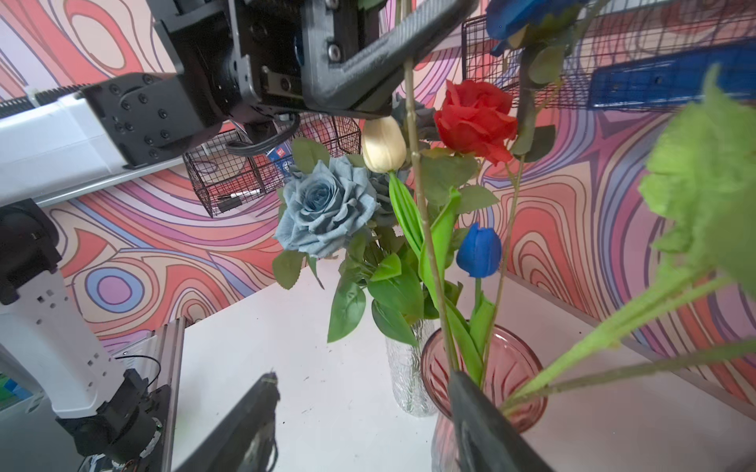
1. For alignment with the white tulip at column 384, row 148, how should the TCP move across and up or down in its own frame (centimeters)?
Right by 1.2 cm; up by 5.5 cm.
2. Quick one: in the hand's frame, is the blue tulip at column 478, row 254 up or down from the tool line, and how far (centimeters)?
Down by 2.9 cm.
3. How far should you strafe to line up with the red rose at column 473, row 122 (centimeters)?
Right by 8.9 cm.
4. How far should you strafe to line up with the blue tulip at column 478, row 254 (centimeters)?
Right by 9.8 cm.
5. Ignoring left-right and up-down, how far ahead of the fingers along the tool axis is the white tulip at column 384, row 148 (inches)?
5.4 in.
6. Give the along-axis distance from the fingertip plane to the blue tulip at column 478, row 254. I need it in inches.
5.4 in.
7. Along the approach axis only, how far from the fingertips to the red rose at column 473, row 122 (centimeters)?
17.4 cm.
